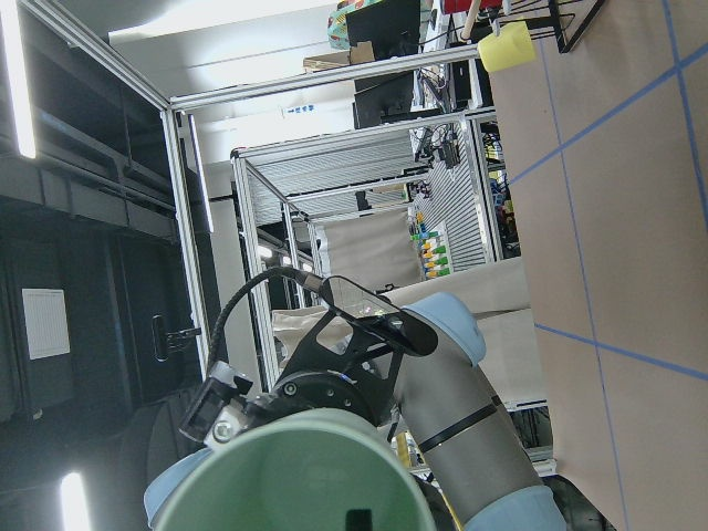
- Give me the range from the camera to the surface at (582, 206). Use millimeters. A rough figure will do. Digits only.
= 981
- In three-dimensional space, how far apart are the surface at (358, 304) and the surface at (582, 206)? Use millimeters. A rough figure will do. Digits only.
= 776
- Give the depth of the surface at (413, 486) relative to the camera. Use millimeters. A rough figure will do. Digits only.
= 221
